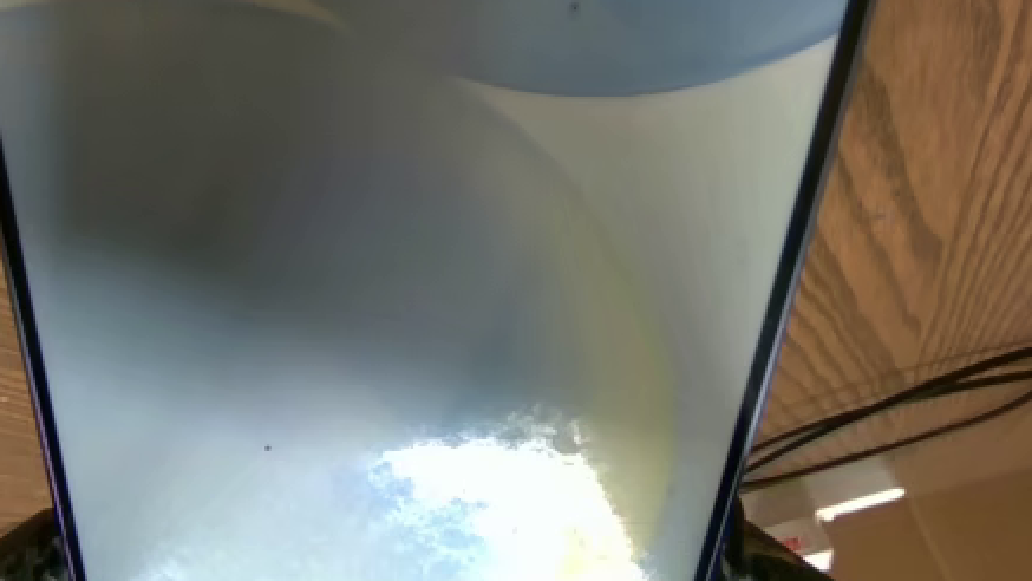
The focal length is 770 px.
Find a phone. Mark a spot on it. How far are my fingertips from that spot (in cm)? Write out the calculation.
Where the fingertips would meet: at (398, 553), depth ≈ 9.5 cm
Phone: at (412, 100), depth ≈ 6.6 cm
Forward = object depth - fingertip depth = 6.6 - 9.5 = -2.9 cm
Right of the fingertips ≈ 0.1 cm
Down from the fingertips ≈ -4.9 cm
Total distance = √(forward² + right² + down²) = √((-2.9)² + 0.1² + (-4.9)²) = 5.7 cm
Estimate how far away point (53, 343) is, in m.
0.08
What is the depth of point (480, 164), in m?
0.07
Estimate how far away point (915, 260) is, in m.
0.22
